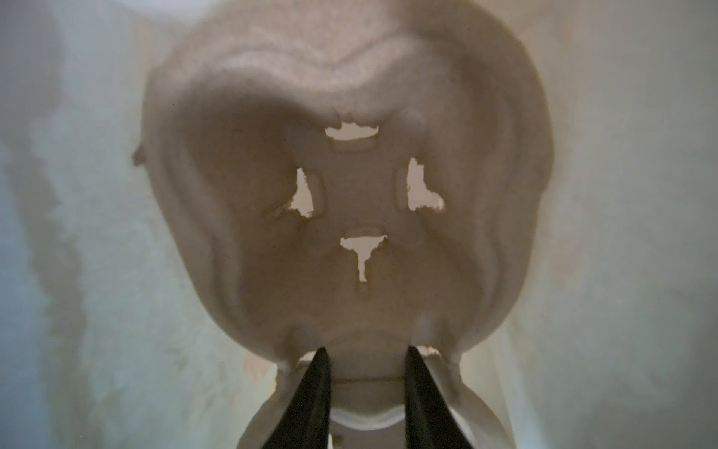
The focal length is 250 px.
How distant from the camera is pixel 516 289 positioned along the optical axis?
6.6cm

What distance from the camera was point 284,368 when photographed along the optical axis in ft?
0.26

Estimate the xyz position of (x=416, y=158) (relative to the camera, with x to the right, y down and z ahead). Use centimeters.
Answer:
(1.2, -1.4, 6.5)

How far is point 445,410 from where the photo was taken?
0.07m

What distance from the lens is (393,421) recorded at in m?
0.09

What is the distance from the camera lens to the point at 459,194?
6.4 cm

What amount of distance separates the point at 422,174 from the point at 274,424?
79 millimetres

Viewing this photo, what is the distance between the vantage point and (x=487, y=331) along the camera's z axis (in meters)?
0.07

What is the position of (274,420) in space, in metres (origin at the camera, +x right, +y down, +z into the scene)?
(-0.028, 0.056, 0.074)

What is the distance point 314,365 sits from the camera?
0.265 ft

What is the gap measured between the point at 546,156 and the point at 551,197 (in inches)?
4.07

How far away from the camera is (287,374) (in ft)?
0.25

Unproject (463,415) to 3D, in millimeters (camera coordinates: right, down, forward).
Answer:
(29, 56, 76)

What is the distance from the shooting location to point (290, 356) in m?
0.08
